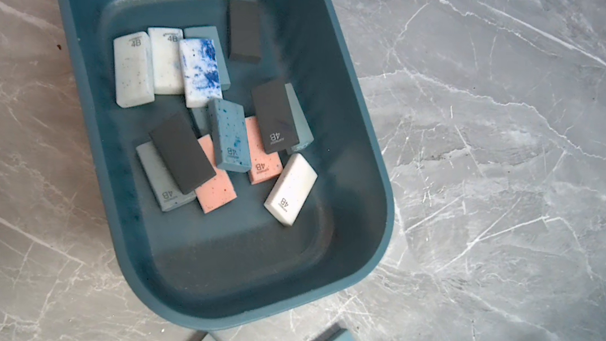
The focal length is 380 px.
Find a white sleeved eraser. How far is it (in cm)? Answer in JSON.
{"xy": [163, 36], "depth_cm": 27.1}
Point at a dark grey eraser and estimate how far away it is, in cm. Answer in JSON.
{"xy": [174, 139], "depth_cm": 24.7}
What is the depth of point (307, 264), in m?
0.273
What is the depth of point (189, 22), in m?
0.289
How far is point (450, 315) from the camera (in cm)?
30.6
